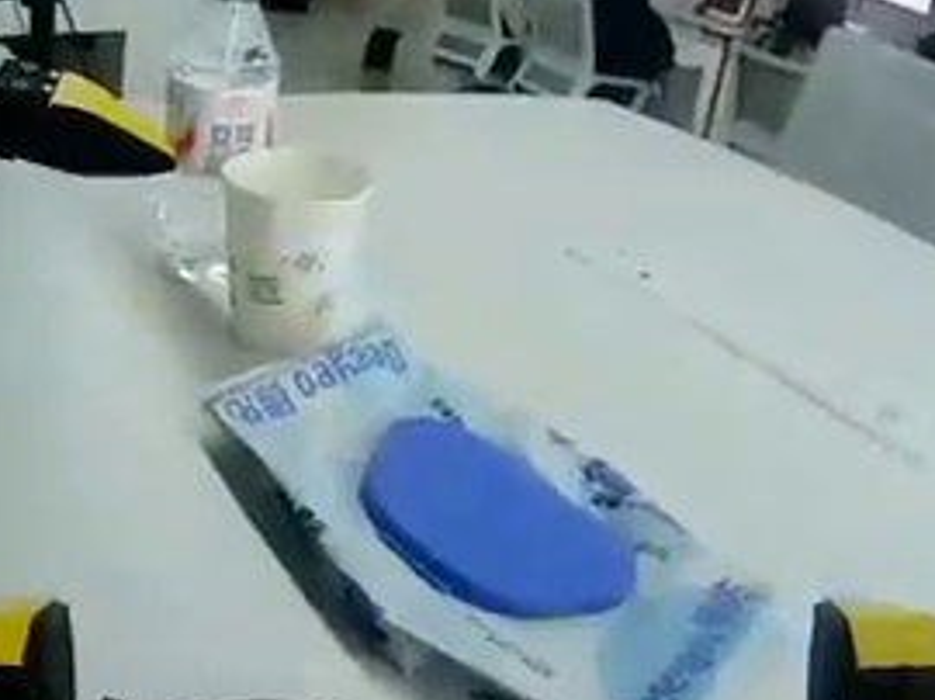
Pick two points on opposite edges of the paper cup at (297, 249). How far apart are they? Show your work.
True span ≈ 6.1 cm
Endpoints: (226, 249), (361, 249)
Apparent span = 361 - 226 = 135 px
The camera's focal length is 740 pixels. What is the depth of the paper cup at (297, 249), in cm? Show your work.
Depth = focal length × true span / apparent span = 740 × 6.1 / 135 = 33.4 cm
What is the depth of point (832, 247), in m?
0.69
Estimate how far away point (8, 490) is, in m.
0.23
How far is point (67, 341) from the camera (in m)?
0.32
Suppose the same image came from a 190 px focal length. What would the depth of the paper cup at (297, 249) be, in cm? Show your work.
Depth = focal length × true span / apparent span = 190 × 6.1 / 135 = 8.6 cm
